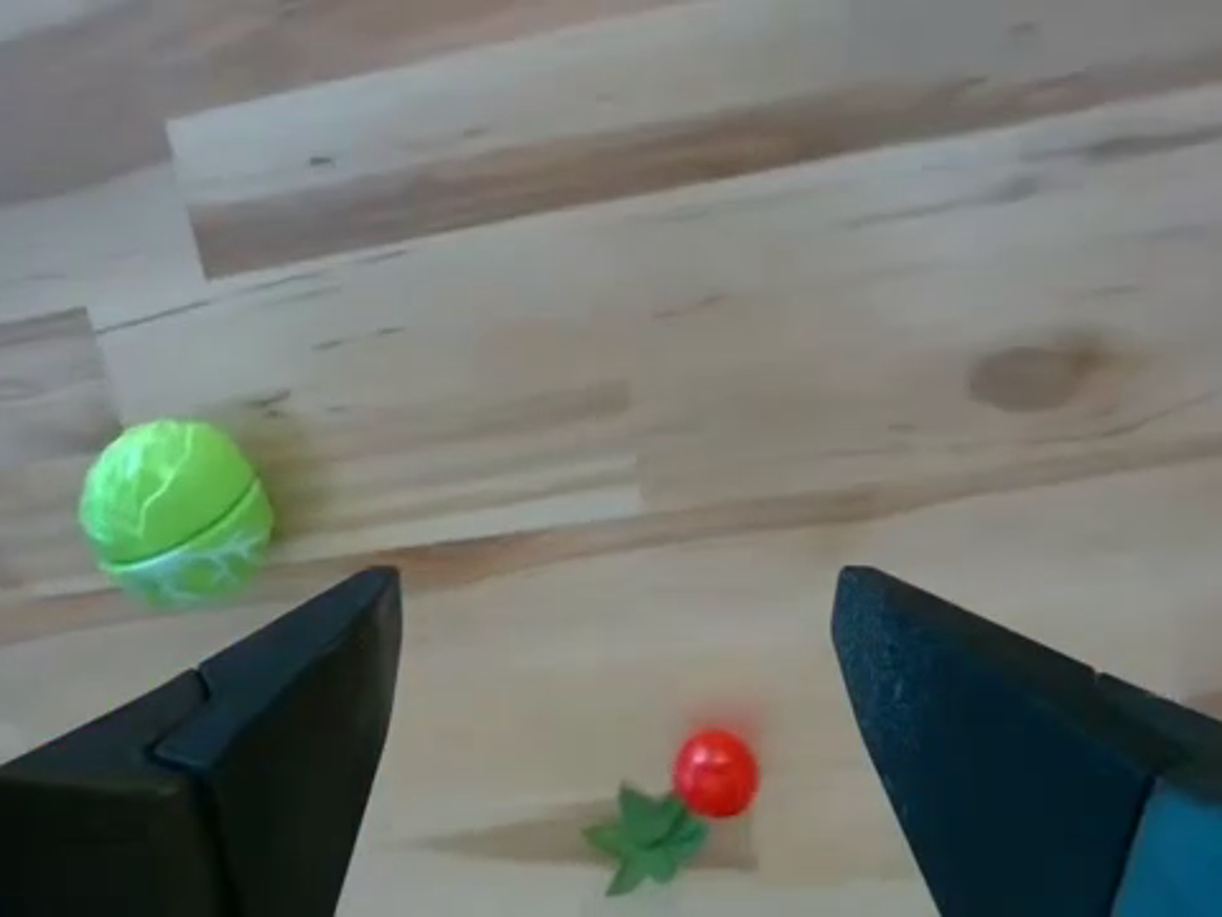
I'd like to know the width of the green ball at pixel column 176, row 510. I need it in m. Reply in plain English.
My estimate is 0.046 m.

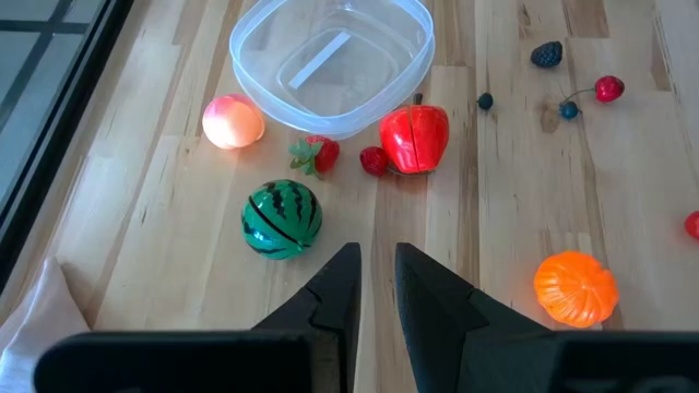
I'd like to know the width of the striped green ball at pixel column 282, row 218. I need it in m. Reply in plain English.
My estimate is 0.058 m.

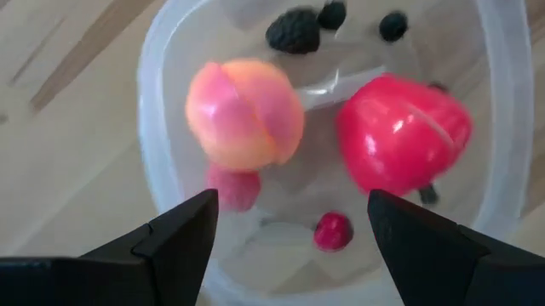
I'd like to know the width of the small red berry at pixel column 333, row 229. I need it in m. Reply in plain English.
My estimate is 0.022 m.

